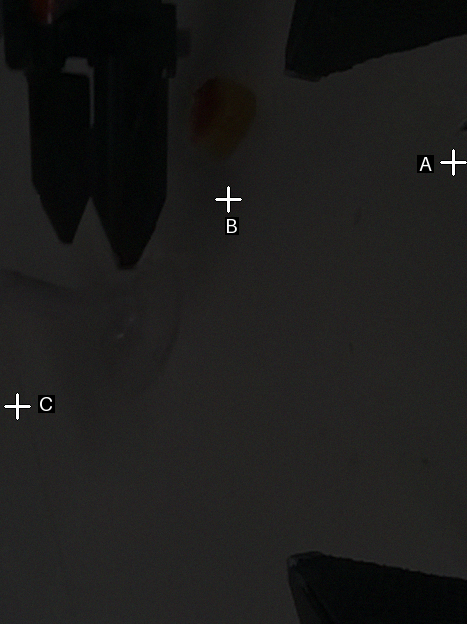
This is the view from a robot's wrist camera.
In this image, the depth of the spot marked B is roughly 31.0 cm.
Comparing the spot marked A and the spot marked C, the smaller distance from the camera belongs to the spot marked A.
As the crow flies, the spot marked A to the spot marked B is 11.5 cm.
